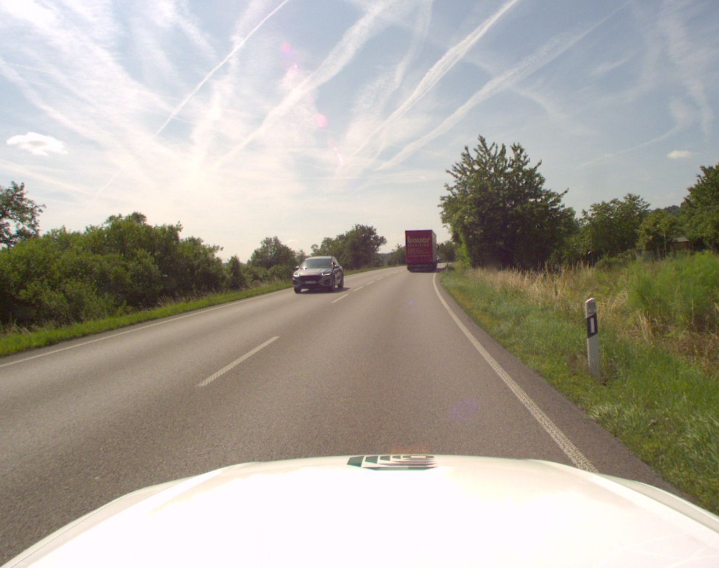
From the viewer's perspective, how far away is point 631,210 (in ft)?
173

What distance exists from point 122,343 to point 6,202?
32.4 metres

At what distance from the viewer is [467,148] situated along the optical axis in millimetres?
36596

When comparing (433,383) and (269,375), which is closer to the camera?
(433,383)

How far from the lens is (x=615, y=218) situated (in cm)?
5158

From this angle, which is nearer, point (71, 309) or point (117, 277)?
point (71, 309)

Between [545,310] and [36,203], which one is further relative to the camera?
[36,203]

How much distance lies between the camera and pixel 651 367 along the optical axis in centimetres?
600

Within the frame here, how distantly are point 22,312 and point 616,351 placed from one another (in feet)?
82.8

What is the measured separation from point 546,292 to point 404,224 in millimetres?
35273

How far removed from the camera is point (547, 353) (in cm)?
754

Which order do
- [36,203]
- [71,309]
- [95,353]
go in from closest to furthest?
[95,353] → [71,309] → [36,203]

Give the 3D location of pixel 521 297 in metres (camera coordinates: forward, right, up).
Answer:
(15.57, 4.84, -0.37)

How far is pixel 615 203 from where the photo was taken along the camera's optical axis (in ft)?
177

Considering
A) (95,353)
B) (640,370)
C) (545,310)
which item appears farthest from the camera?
(545,310)

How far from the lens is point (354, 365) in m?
7.49

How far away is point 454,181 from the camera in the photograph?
36428mm

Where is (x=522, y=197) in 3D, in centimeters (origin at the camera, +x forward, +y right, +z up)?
(3316, 1053, 550)

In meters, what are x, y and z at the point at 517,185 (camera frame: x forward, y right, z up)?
(34.52, 10.61, 6.51)

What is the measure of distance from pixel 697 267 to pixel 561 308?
115 inches

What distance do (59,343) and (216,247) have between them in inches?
871

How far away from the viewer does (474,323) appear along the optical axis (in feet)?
38.2

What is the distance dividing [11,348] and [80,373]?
316 centimetres
